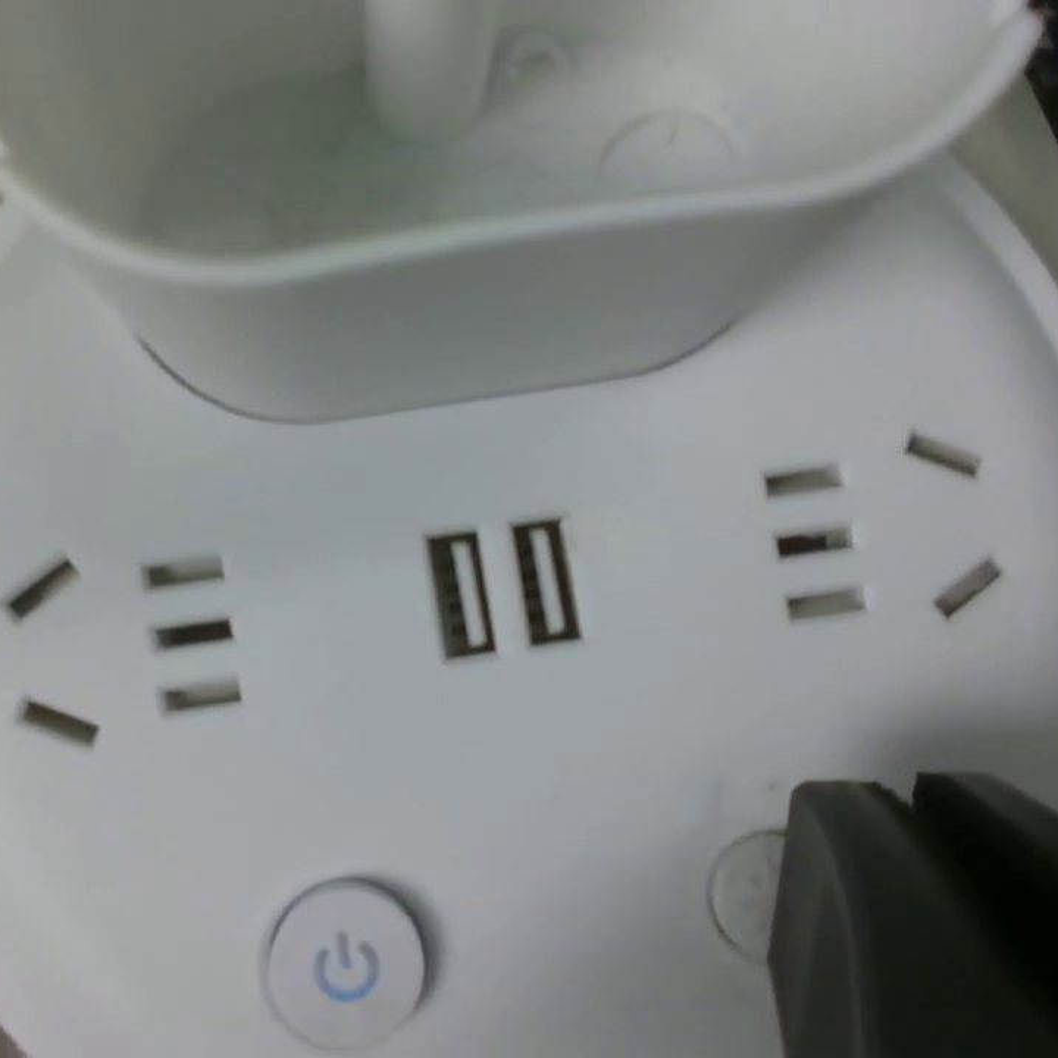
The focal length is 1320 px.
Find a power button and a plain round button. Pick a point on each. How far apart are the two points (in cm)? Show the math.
Power button: at (344, 964), depth ≈ 12.8 cm
Plain round button: at (745, 889), depth ≈ 12.9 cm
Gap in the image plane ≈ 4.0 cm
Depth gap = 12.9 − 12.8 = 0.1 cm
Straight-line distance = √(gap in the image plane² + depth gap²) = √(4.0² + 0.1²) = 4.0 cm
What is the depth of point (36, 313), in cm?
13.7
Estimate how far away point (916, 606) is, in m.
0.13
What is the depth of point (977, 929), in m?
0.09
